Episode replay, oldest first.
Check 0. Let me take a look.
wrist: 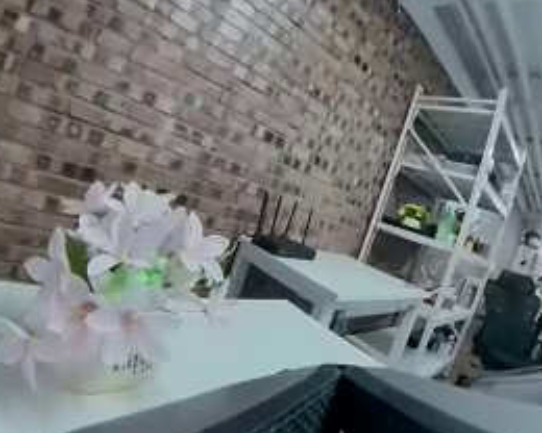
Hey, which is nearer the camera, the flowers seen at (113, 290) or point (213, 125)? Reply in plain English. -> Pretty sure it's the flowers seen at (113, 290).
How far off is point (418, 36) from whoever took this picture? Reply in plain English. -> Point (418, 36) sits about 1.77 m away.
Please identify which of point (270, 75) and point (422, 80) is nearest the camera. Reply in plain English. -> That's point (270, 75).
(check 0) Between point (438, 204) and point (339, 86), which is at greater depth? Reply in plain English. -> My answer is point (438, 204).
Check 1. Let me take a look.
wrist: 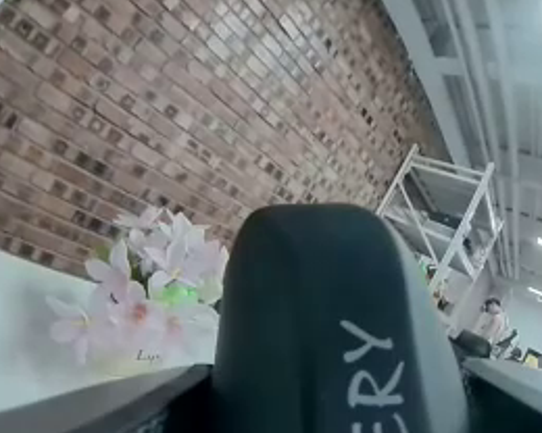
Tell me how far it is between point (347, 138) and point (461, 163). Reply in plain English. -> It comes to 1.79 m.
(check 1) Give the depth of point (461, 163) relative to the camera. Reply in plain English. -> Close to 2.71 m.
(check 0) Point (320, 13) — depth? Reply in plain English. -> Around 1.31 m.
